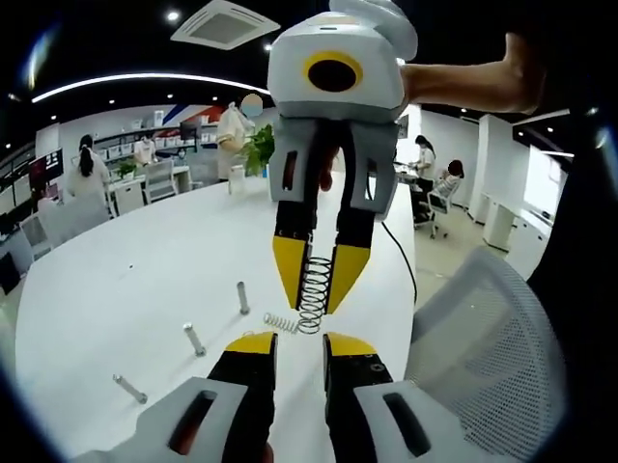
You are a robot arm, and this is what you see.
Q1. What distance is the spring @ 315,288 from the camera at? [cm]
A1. 13 centimeters

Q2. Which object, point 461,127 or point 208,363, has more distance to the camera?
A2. point 461,127

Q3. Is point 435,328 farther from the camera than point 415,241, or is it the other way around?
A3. point 415,241

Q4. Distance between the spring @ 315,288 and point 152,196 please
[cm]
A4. 310 centimeters

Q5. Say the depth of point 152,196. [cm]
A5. 226 centimeters

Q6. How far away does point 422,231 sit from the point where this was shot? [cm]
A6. 269 centimeters

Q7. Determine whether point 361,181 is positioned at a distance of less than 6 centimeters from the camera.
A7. nope

